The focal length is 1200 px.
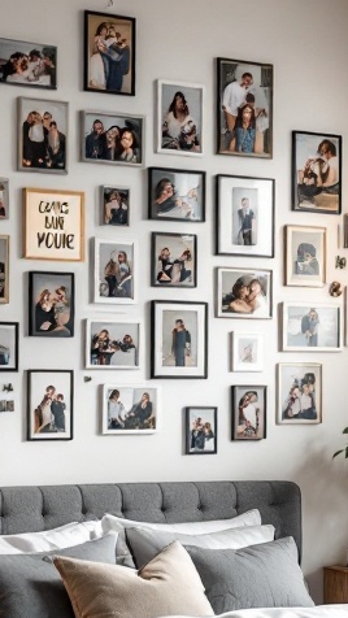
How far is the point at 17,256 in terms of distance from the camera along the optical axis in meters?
4.89

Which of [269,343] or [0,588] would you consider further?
[269,343]

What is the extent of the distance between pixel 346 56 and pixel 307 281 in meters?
1.07

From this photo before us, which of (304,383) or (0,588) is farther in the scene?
(304,383)

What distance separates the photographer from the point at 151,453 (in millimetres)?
5148

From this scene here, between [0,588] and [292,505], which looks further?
[292,505]

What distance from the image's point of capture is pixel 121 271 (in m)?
5.11

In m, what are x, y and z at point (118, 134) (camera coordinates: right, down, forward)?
(-0.23, -0.73, 5.15)

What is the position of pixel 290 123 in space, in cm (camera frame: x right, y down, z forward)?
(52, -83, 561)

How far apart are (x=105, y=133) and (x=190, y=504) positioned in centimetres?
160

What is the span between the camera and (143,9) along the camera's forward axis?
528cm

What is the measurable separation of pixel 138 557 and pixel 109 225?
55.9 inches

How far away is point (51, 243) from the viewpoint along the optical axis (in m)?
4.96

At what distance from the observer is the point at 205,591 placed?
14.3 ft

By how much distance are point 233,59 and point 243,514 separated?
200cm

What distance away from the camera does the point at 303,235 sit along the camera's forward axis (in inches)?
220

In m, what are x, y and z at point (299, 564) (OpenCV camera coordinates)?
(0.57, 1.14, 5.36)

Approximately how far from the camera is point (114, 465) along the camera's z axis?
5054 millimetres

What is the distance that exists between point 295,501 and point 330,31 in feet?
7.10

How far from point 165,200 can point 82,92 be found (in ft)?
1.86

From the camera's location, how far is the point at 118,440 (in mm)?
5070
